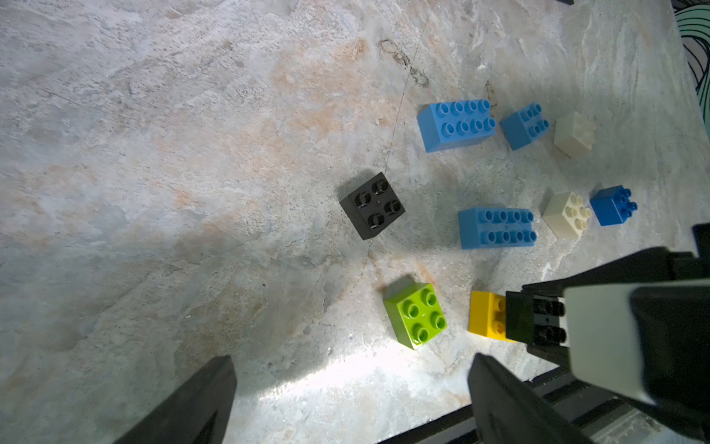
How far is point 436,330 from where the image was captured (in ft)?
0.561

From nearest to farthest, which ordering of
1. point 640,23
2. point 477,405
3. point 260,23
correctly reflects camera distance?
point 477,405, point 260,23, point 640,23

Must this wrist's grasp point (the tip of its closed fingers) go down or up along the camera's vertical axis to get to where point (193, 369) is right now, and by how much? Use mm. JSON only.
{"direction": "down", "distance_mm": 23}

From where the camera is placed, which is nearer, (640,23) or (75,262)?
(75,262)

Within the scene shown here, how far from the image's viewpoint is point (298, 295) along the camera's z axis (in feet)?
0.532

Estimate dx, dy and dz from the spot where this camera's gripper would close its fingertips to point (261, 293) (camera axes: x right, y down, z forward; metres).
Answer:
(-0.055, -0.011, 0.060)

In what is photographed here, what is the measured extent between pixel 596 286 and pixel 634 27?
0.587 m

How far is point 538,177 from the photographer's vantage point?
0.265 meters

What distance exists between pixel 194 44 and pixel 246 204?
104mm

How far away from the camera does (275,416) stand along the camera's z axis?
0.485 ft

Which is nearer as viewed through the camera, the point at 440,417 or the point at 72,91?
the point at 72,91

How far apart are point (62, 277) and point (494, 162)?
32.1cm

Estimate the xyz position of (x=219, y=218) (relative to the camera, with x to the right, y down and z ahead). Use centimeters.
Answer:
(-8.0, -0.4, 15.2)

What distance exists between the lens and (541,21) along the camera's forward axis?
0.311m

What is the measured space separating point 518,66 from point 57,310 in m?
0.424

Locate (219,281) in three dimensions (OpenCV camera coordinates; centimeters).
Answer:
(-7.8, 3.0, 14.8)

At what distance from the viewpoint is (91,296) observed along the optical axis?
127 mm

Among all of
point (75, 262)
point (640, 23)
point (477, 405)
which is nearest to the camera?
point (477, 405)

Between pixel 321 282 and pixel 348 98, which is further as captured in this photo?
pixel 348 98

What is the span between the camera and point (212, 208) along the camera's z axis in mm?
152

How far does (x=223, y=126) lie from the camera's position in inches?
6.34

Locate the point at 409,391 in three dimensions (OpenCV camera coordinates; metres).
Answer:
(0.043, 0.112, 0.180)

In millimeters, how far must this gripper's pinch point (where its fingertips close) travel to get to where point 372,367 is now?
89

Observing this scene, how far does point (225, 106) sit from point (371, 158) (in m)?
0.107

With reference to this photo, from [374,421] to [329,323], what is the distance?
0.069 metres

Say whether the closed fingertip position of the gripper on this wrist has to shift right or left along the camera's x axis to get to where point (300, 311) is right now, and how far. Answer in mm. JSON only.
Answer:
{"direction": "left", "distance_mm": 32}

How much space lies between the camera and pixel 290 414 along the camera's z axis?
5.94 inches
